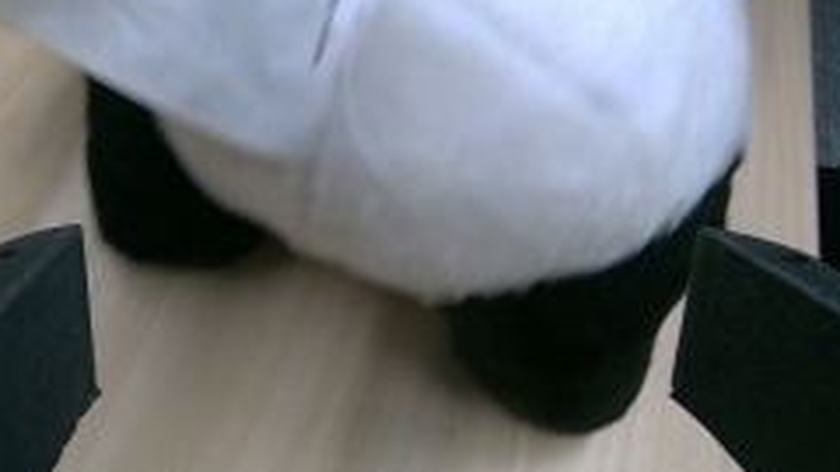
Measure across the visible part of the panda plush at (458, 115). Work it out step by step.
Physical span ≈ 14.4 cm
Edges: (89, 115), (747, 115)
Apparent span = 747 - 89 = 658 px
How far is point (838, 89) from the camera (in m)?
1.208
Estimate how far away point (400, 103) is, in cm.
12.6
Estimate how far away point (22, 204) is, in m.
0.225
